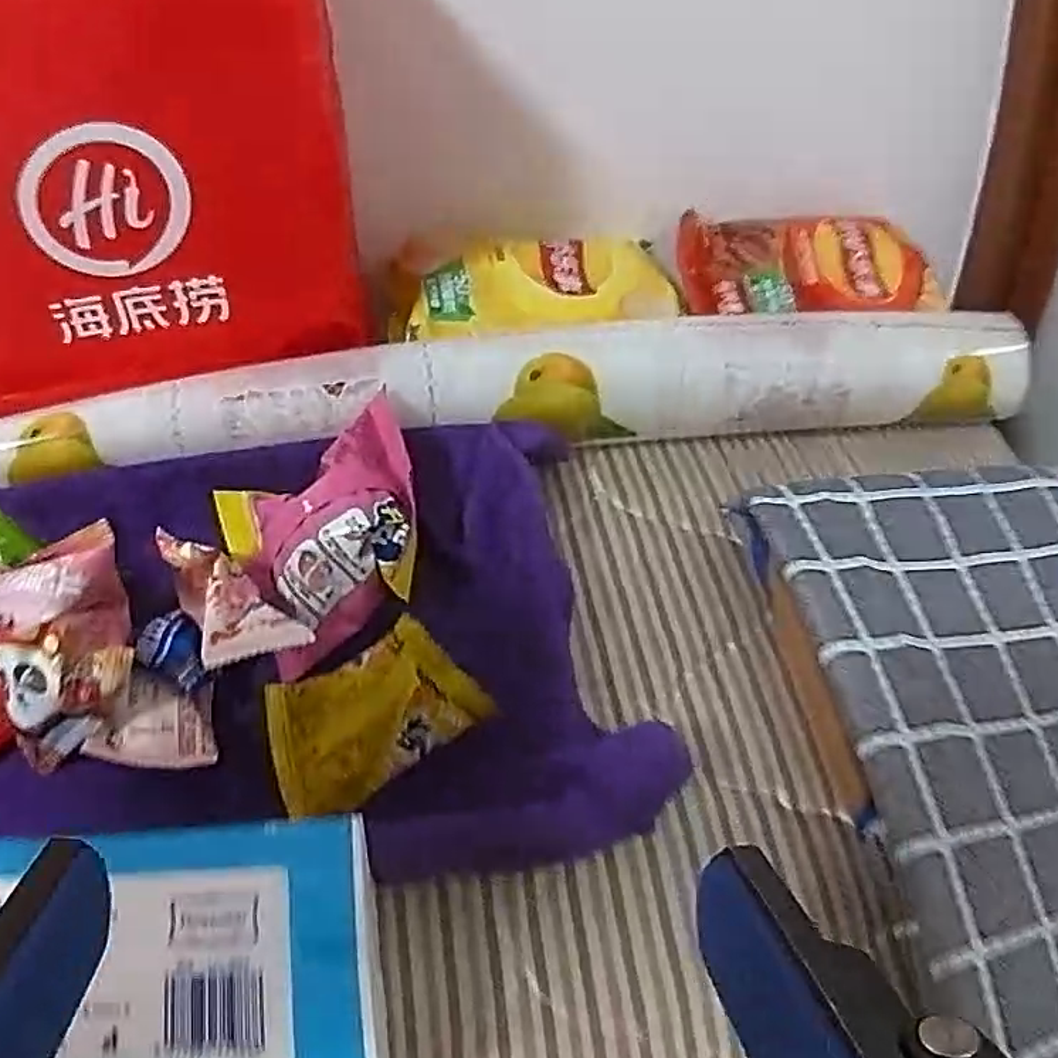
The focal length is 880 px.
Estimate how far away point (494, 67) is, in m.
0.431
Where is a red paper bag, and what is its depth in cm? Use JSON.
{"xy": [107, 151], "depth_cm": 33.6}
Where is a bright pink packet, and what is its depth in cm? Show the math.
Location: (335, 542)
Opposite edges: (262, 550), (414, 524)
Span in pixels = sqrt((414 - 262)^2 + (550 - 524)^2) = 154 px
True span ≈ 6.4 cm
Distance from the camera = focal length * true span / span in pixels = 880 * 6.4 / 154 = 36.6 cm
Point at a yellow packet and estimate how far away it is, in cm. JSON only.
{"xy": [352, 728], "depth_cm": 30.0}
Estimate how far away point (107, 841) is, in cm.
26.2
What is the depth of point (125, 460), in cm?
40.9
